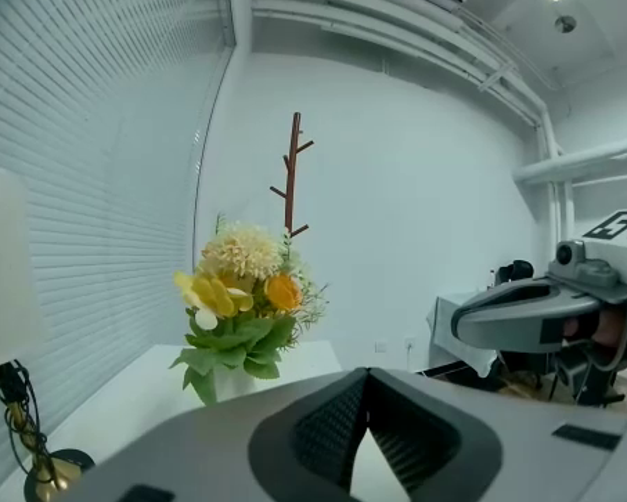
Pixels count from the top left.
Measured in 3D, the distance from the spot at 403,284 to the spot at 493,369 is 1.03 m.
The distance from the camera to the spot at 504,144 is 1.43 m.
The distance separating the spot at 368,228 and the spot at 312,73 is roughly 1.23 m.
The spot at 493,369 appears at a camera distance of 1.07 m.
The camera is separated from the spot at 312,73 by 1.32 m.
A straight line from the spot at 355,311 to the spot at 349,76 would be 1.75 m long.
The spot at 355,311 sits 1.33 m from the camera.
